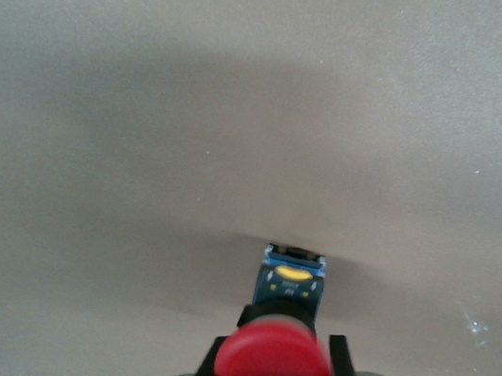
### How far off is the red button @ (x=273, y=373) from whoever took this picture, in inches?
4.8

